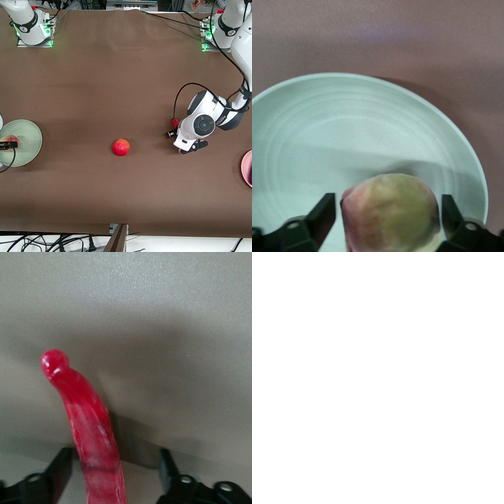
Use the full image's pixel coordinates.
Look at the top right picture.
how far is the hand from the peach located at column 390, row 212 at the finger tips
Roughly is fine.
Looks like 3 cm.

